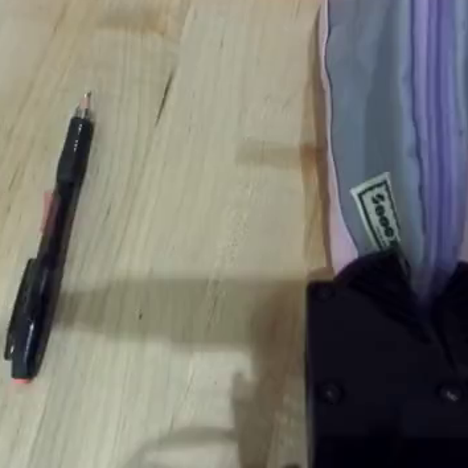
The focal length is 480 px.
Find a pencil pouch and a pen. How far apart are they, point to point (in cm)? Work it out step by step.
Pencil pouch: pixel (402, 39), depth ~ 17.9 cm
Pen: pixel (35, 302), depth ~ 22.1 cm
Gap in the image plane ~ 19.1 cm
Depth gap = 22.1 - 17.9 = 4.2 cm
Distance = sqrt(gap in the image plane**2 + depth gap**2) = sqrt(19.1**2 + 4.2**2) = 19.6 cm
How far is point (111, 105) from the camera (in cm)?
25.6
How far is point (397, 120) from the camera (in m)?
0.180
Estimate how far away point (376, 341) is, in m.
0.138
